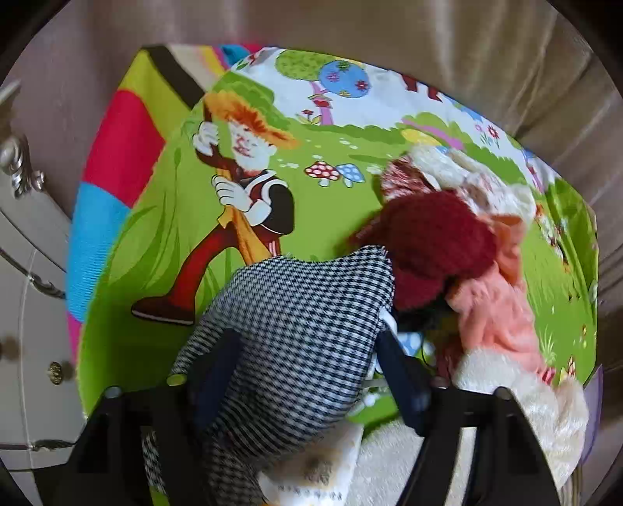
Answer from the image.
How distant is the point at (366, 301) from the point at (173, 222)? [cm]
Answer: 12.2 centimetres
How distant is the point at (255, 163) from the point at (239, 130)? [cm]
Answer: 4.1 centimetres
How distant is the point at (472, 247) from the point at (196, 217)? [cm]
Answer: 17.2 centimetres
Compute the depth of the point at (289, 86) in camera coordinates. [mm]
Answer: 318 millimetres
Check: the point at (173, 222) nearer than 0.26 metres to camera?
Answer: yes
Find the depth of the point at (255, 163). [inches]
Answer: 8.5 inches
